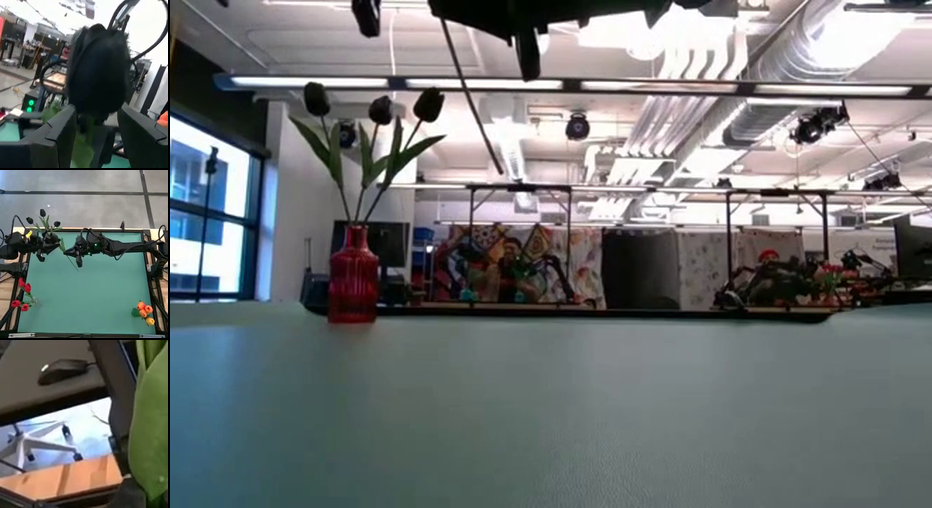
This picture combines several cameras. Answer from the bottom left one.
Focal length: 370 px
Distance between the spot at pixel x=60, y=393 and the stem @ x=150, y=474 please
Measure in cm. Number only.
77.4
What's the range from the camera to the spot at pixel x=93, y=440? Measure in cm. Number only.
234.2
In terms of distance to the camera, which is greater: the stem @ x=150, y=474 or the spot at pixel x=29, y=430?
spot at pixel x=29, y=430
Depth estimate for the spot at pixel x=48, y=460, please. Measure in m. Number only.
2.299
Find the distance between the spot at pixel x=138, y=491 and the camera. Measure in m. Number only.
0.092
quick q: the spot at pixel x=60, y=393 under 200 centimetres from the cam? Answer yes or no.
yes
